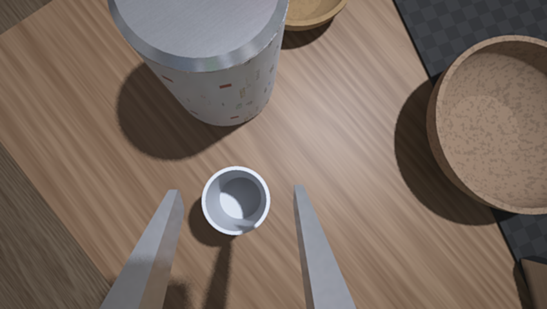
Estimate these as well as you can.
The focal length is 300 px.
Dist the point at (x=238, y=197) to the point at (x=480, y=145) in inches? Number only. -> 7.3
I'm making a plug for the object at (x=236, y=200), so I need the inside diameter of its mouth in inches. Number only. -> 1.3
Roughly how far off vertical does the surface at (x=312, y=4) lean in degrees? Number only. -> 90
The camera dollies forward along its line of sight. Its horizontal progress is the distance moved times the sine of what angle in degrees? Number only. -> 7
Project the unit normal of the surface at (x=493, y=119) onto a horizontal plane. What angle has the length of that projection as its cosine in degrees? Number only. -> 90
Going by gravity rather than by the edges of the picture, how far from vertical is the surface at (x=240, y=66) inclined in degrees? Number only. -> 1
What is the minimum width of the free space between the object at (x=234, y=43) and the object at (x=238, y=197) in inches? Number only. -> 1.3
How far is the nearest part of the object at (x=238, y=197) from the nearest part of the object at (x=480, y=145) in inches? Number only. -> 4.4
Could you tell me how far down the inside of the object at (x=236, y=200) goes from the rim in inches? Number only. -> 1.9
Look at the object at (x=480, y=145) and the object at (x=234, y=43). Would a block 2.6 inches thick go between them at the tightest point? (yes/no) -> yes
